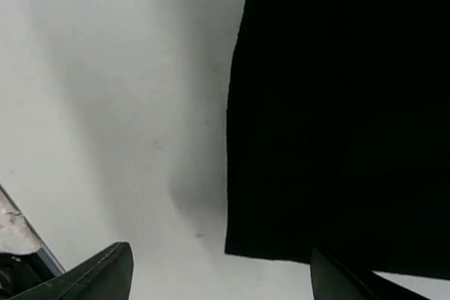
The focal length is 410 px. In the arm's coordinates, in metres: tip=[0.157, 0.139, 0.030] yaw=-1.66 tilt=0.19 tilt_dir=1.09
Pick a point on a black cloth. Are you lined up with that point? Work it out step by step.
Black cloth: pixel (391, 92)
Where the gripper would land: (229, 204)
Gap right in the picture ~ 0.048 m
Gap up in the picture ~ 0.058 m
Picture right, in the arm's axes = (cos(yaw), sin(yaw)) = (cos(-1.66), sin(-1.66)) = (-0.089, -0.996)
Picture up, in the arm's axes = (-sin(yaw), cos(yaw)) = (0.996, -0.089)
Move = gap right * picture right + gap up * picture up = 0.048 * (-0.089, -0.996) + 0.058 * (0.996, -0.089) = (0.053, -0.053) m
New position = tip + move = (0.157, 0.139) + (0.053, -0.053) = (0.210, 0.086) m
Distance to move = sqrt(0.053**2 + (-0.053)**2) = 0.075 m
Lined up (within 0.02 m)? 0.075 >= 0.02, so no
